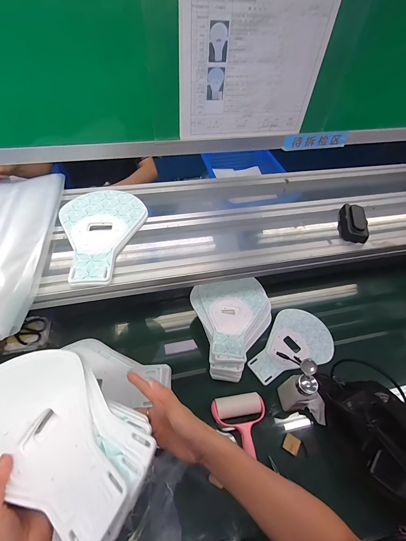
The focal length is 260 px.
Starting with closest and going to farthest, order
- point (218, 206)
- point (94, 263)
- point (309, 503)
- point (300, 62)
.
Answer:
point (309, 503) < point (300, 62) < point (94, 263) < point (218, 206)

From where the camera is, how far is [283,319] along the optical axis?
2.534ft

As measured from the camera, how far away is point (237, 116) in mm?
432

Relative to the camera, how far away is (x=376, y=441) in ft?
1.72

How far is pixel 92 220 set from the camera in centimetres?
55.6

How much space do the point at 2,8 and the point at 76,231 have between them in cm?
58.1

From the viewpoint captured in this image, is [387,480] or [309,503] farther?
[387,480]

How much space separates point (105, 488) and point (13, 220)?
514 mm

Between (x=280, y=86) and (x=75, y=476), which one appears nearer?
(x=75, y=476)

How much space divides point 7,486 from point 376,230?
1577 millimetres

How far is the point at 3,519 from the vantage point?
28.1 cm

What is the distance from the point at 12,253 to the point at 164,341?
71.9 centimetres

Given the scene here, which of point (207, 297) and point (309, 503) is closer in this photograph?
point (309, 503)

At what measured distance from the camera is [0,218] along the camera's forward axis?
54.7 centimetres

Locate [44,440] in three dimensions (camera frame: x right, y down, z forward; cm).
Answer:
(-19.3, 20.7, 32.2)

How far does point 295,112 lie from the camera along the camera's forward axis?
44.6 centimetres

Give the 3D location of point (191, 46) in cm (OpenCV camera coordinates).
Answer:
(-1.5, -29.5, 34.8)

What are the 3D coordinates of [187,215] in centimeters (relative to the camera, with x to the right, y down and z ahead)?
(-3.6, -12.7, 61.5)

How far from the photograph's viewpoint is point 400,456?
19.76 inches

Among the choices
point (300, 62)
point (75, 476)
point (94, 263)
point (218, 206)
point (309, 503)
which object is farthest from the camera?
point (218, 206)

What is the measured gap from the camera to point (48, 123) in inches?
29.73

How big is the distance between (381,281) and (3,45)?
5.236 feet

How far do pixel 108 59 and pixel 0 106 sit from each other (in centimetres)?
31.0
